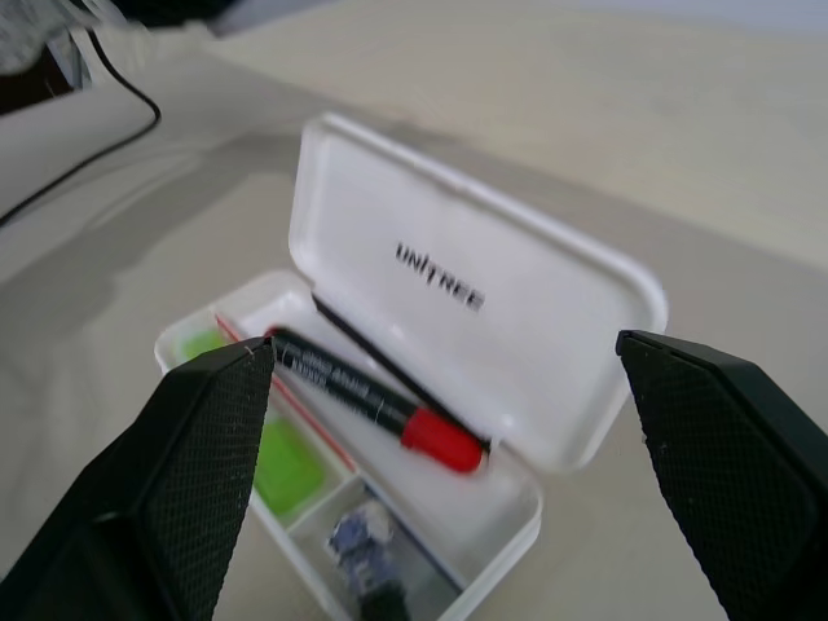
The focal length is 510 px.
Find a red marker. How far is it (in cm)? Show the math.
Location: (423, 432)
Endpoints: (364, 414), (381, 384)
Size in the image = √((381 − 364)² + (414 − 384)²) = 34 px
Physical size ≈ 1.5 cm
Distance = focal length × physical size ÷ size in the image = 510 × 1.5 ÷ 34 = 22.5 cm
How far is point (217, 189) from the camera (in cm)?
39.9
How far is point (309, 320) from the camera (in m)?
0.281
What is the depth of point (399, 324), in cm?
24.9
